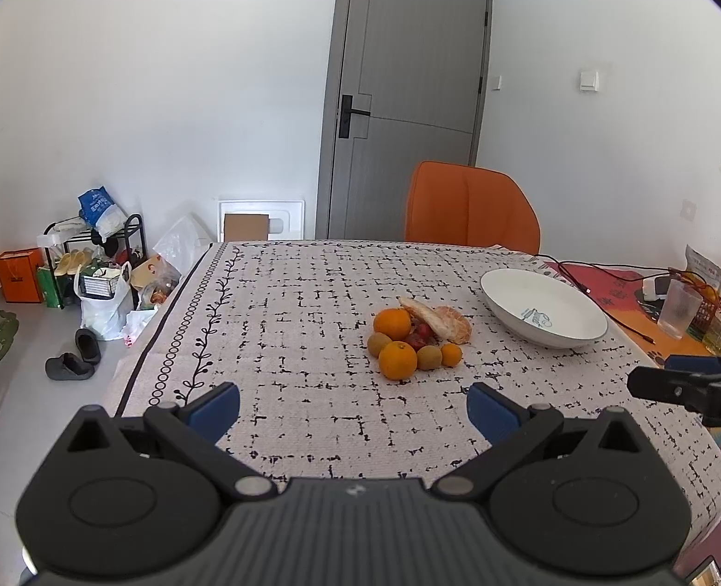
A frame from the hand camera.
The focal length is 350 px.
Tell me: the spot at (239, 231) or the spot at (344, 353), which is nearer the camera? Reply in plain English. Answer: Of the spot at (239, 231) and the spot at (344, 353), the one in front from the camera's view is the spot at (344, 353).
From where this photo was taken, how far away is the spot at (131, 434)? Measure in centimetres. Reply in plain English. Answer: From where the picture was taken, the spot at (131, 434) is about 7 centimeters away.
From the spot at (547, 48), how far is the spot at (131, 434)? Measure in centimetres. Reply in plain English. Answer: A straight line from the spot at (547, 48) to the spot at (131, 434) would be 178 centimeters long.
